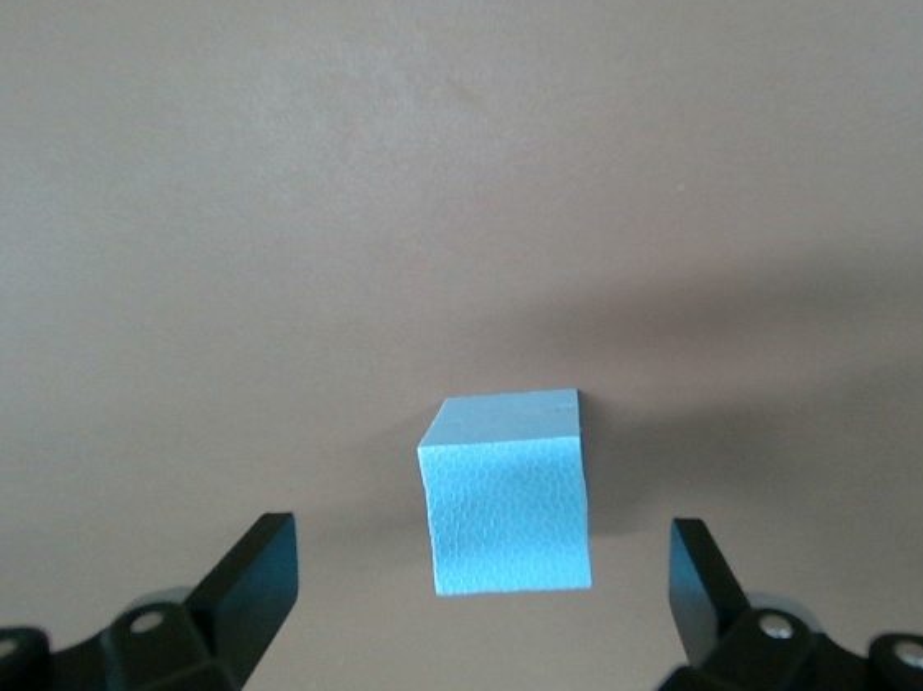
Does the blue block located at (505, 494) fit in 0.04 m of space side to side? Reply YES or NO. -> NO.
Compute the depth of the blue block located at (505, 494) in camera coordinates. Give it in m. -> 0.22
